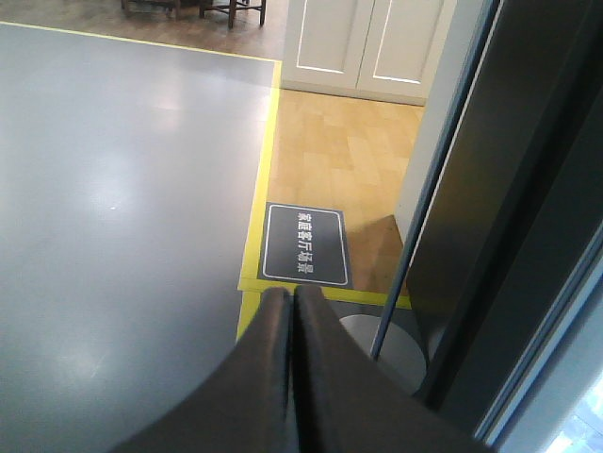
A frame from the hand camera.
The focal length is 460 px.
Q1. For the point at (361, 231) and the point at (225, 165), whose distance to the camera is larger?
A1. the point at (225, 165)

Q2. How far is the point at (118, 151) from the point at (225, 165)? (Unit: m)
A2. 0.47 m

Q3. what's the real distance the point at (361, 231) to the point at (334, 59)
(Unit: m)
A3. 1.51 m

Q4. How far from the camera would you say the point at (334, 59) is? (Unit: m)
A4. 2.86 m

Q5. Can you tell how far the point at (399, 173) is from the camera? (Unit: m)
A5. 2.14 m

Q6. Which of the two, the point at (118, 151) or the point at (138, 420), is further from the camera?
A6. the point at (118, 151)

Q7. Determine whether the point at (567, 409) is located at a distance greater than 0.7 m from the camera.
A7. no

Q8. Please determine how far apart the point at (567, 409) and the point at (399, 173) are. (Unit: m)
A8. 1.83 m

